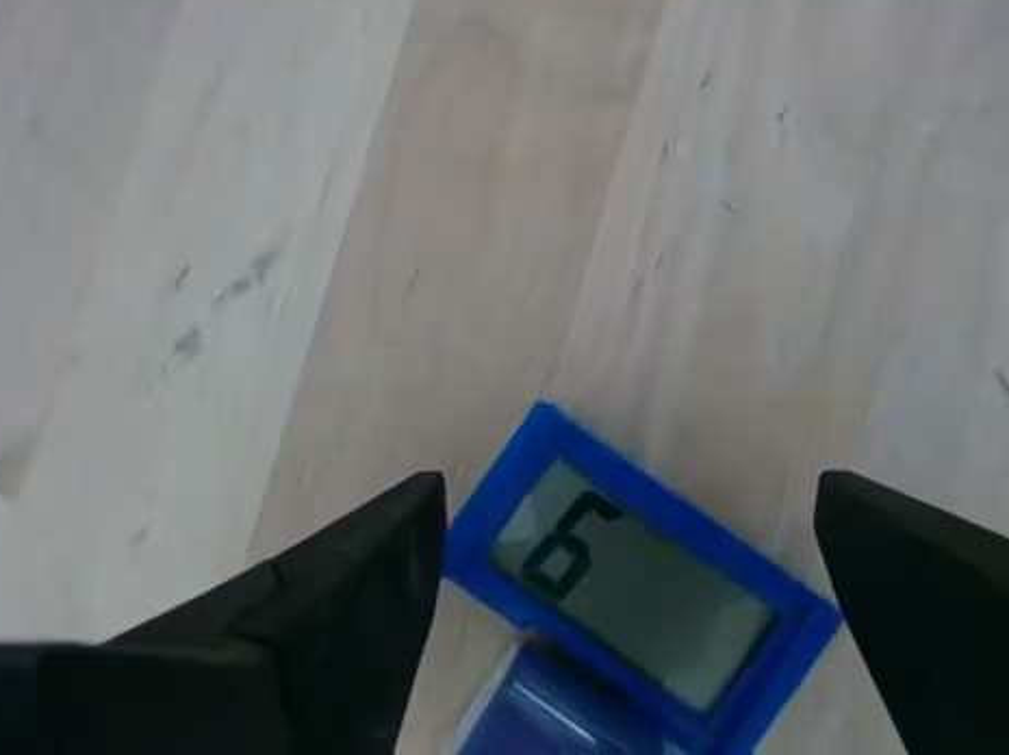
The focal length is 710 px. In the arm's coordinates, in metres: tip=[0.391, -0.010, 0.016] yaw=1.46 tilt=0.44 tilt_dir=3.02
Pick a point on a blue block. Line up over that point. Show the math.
Blue block: pixel (636, 586)
Spot straight below the gripper: (624, 490)
Gap right in the image ≈ 0.003 m
Gap up in the image ≈ -0.017 m
Image right, in the arm's axes = (cos(yaw), sin(yaw)) = (cos(1.46), sin(1.46)) = (0.111, 0.994)
Image up, in the arm's axes = (-sin(yaw), cos(yaw)) = (-0.994, 0.111)
Move = gap right · image right + gap up · image up = 0.003 · (0.111, 0.994) + (-0.017) · (-0.994, 0.111) = (0.017, 0.001) m
Goal = tip + move = (0.391, -0.010) + (0.017, 0.001) = (0.408, -0.009) m
Distance to move = √(0.017² + 0.001²) = 0.017 m
Already lined up (within 0.02 m)? 0.017 < 0.02, so yes
